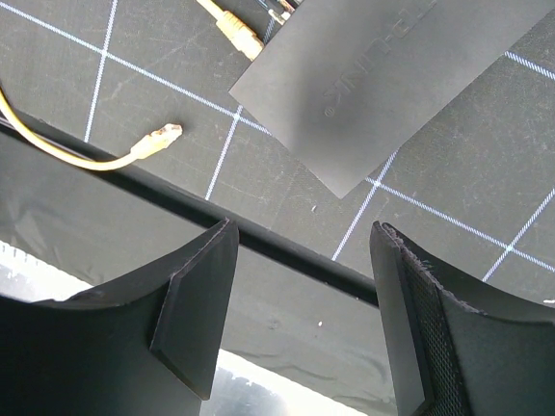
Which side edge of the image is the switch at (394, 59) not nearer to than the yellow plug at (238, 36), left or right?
left
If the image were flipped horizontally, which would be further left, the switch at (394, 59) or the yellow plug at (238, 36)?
the switch
